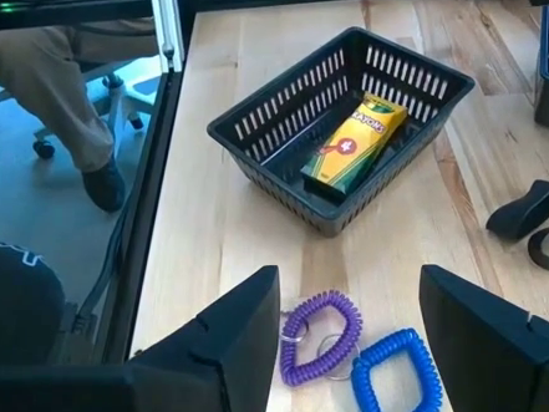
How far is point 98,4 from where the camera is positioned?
18.41 inches

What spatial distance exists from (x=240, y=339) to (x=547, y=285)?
240 mm

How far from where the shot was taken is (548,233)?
0.777 ft

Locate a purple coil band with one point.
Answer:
(318,329)

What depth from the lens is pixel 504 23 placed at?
0.392m

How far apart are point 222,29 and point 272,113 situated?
19.7 centimetres

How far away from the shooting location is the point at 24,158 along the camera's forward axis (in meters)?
1.593

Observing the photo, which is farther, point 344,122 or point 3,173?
point 3,173

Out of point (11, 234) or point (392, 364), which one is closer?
point (392, 364)

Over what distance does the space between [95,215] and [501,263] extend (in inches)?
53.52

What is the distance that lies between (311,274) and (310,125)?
0.426ft

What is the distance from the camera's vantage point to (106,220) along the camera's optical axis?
137.6 centimetres

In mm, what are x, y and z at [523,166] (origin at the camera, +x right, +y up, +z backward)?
(188, 30, -285)

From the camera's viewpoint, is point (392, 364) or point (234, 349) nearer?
point (234, 349)

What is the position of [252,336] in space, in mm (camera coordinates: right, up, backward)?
(-4, -24, -74)

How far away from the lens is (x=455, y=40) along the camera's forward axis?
15.15 inches

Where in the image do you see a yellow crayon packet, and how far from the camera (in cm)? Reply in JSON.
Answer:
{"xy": [349, 140], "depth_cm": 29.8}

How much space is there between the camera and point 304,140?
323 mm

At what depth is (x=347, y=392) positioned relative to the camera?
0.215m

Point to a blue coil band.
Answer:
[392, 379]
